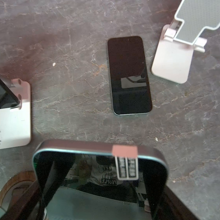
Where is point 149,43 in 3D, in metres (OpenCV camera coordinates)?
(0.078, -0.128, 0.277)

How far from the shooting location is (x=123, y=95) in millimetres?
241

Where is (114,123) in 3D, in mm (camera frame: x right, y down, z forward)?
(6, 22, 236)

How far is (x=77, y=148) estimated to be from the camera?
2.62 inches

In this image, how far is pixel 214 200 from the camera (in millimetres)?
225

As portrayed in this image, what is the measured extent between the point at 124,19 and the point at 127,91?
0.159 m

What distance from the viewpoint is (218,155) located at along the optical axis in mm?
240

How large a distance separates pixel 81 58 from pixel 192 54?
0.214 meters

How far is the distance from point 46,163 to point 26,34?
0.984 feet

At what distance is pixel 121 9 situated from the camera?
0.955 ft

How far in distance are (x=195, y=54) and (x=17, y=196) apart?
39.2cm

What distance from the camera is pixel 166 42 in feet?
0.884

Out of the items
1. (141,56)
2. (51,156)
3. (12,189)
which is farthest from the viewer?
(141,56)

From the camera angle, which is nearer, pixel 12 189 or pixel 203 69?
pixel 12 189

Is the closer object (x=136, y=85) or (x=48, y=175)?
(x=48, y=175)

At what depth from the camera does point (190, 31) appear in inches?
8.94

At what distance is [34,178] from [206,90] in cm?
33.3

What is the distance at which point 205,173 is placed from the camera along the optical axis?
23.2 cm

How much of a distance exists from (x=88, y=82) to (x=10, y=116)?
15.0 centimetres

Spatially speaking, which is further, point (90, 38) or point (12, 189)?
point (90, 38)

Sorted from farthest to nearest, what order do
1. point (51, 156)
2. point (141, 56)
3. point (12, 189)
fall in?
point (141, 56) → point (12, 189) → point (51, 156)

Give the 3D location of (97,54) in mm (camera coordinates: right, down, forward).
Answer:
(-27, -105, 263)

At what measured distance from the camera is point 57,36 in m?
0.265
